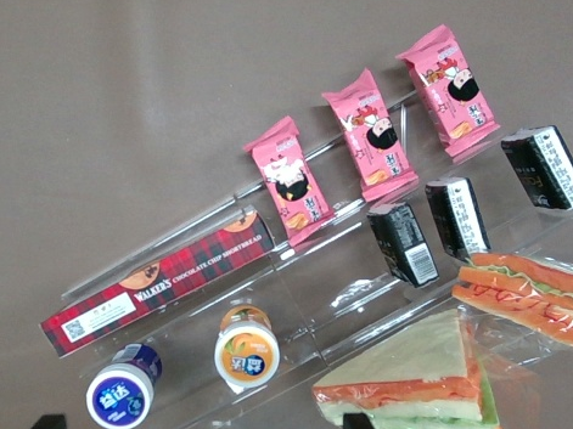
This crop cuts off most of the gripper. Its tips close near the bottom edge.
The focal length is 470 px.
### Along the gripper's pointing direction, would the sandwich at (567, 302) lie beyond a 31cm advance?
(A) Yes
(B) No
B

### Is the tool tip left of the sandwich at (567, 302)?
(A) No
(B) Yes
B

